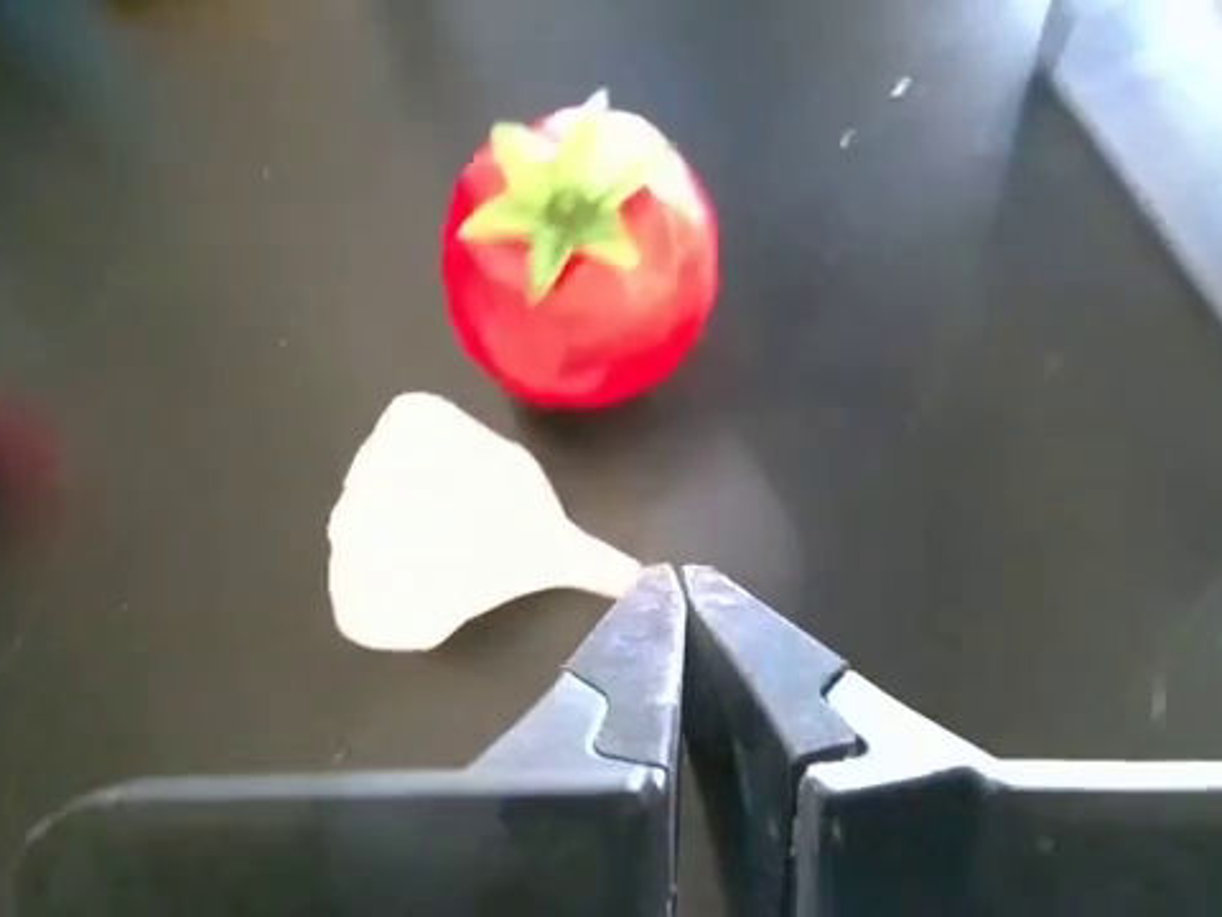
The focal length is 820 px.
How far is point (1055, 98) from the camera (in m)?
0.242
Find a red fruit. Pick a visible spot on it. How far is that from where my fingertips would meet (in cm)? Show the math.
Where the fingertips would meet: at (690, 602), depth ≈ 10.9 cm
Red fruit: at (581, 238), depth ≈ 18.2 cm
Forward = object depth - fingertip depth = 18.2 - 10.9 = 7.3 cm
Right of the fingertips ≈ -1.7 cm
Down from the fingertips ≈ -6.8 cm
Straight-line distance = √(forward² + right² + down²) = √(7.3² + (-1.7)² + (-6.8)²) = 10.1 cm
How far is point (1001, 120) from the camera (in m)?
0.242
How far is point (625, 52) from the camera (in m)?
0.268
